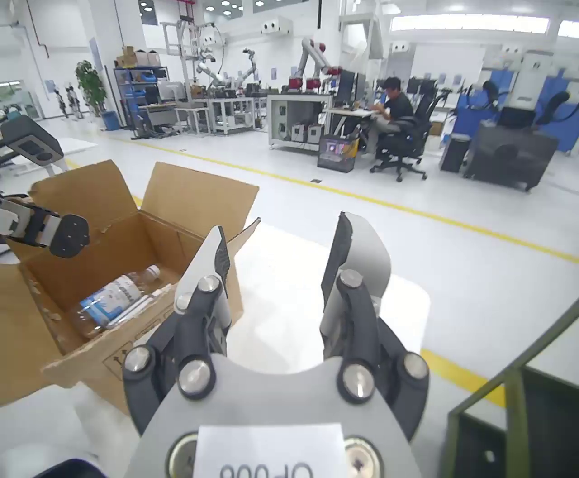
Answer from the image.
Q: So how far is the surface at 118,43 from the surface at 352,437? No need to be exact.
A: 7.0 m
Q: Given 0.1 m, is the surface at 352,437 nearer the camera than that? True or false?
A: true
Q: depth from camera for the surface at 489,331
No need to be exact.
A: 1.0 m
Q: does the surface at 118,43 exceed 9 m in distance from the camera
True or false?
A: false
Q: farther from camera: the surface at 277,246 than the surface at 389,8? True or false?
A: false
